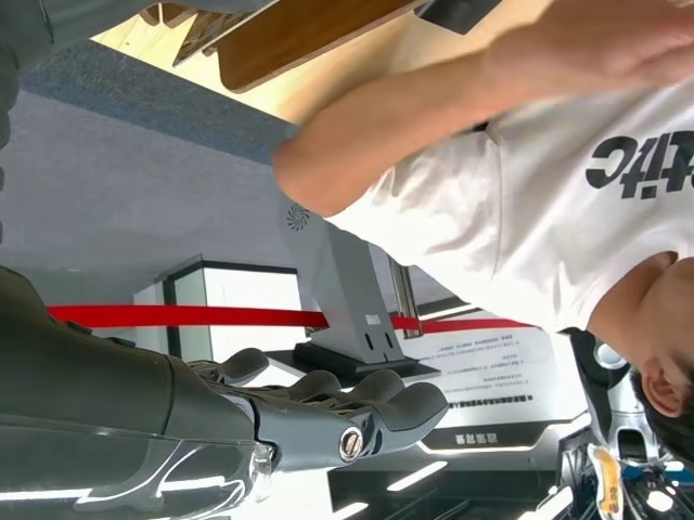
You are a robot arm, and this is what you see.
Measured from the camera, the spot at pixel x=156, y=343 is 377.7 centimetres away.
The straight-line distance between the spot at pixel x=362, y=365 and the spot at pixel x=438, y=195 is 77.8 centimetres.
In the real scene, the spot at pixel x=485, y=143 and the spot at pixel x=156, y=343 are separated by 372.1 centimetres, point to point.
Measured from the camera, the closer of the spot at pixel x=503, y=135 and the spot at pixel x=362, y=365 is the spot at pixel x=503, y=135.
The distance from the camera to the spot at pixel x=438, y=195 is 57.3 centimetres.
The distance from the spot at pixel x=528, y=283 to the spot at pixel x=503, y=135 is 19.3 centimetres.
